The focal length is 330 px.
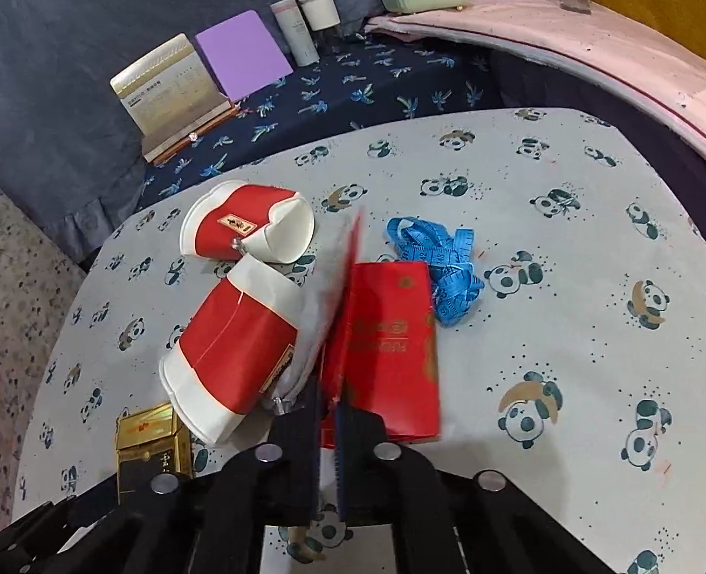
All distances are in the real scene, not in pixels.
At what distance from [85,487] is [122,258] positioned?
0.276 metres

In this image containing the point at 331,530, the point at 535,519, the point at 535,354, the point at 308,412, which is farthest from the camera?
the point at 535,354

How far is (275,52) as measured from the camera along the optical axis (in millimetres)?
632

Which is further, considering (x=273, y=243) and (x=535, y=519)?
(x=273, y=243)

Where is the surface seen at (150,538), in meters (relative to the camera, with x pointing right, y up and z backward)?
(-0.038, -0.048, -0.042)

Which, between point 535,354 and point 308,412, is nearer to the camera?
point 308,412

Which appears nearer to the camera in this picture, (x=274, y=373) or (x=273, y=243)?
(x=274, y=373)

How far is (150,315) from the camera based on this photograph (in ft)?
0.828

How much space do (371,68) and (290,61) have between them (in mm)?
275

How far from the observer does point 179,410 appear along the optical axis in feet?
0.461

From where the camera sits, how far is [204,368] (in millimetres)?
147

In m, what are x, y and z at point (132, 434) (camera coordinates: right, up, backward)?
(-0.137, -0.091, -0.161)

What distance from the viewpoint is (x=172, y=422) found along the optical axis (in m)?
0.162

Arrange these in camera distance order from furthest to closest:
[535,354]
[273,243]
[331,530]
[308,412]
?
[273,243], [535,354], [331,530], [308,412]

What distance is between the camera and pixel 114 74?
50.5cm

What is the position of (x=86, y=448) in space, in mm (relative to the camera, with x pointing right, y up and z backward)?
(-217, -130, -184)

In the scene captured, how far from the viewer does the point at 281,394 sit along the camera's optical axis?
0.484 ft

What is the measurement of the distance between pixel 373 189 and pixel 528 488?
22.4cm

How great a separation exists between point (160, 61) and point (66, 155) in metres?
0.311

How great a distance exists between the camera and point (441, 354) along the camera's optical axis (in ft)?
0.533

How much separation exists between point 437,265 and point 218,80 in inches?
29.34

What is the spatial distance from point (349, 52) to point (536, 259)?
76.9 cm

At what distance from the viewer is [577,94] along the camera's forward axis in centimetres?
41.0
